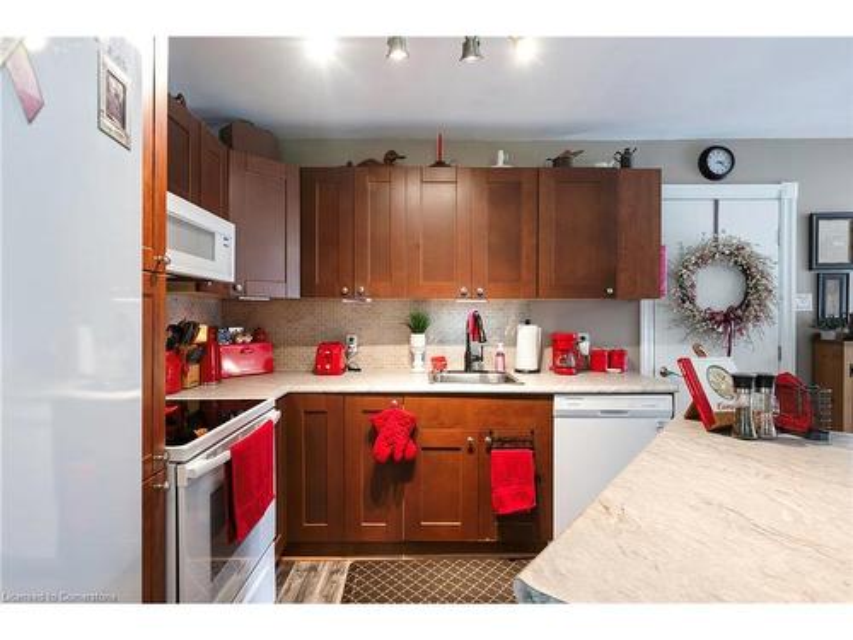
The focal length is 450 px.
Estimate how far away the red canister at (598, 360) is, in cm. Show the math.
Endpoints: (598, 347), (598, 372)
True size: about 15.7 cm
Size in pixels = 372 - 347 = 25 px
Depth = focal length * true size / size in pixels = 450 * 15.7 / 25 = 282.6 cm
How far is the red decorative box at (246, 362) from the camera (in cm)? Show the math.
Endpoints: (220, 363), (274, 357)
True size: about 32.3 cm
Size in pixels = sqrt((274 - 220)^2 + (363 - 357)^2) = 54 px
Depth = focal length * true size / size in pixels = 450 * 32.3 / 54 = 269.2 cm
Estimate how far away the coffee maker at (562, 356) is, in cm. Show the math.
Endpoints: (564, 332), (564, 375)
True size: about 26.7 cm
Size in pixels = 375 - 332 = 43 px
Depth = focal length * true size / size in pixels = 450 * 26.7 / 43 = 279.4 cm
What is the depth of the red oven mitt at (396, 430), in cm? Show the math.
Endpoints: (394, 404), (394, 462)
True size: about 29.1 cm
Size in pixels = 462 - 404 = 58 px
Depth = focal length * true size / size in pixels = 450 * 29.1 / 58 = 225.8 cm
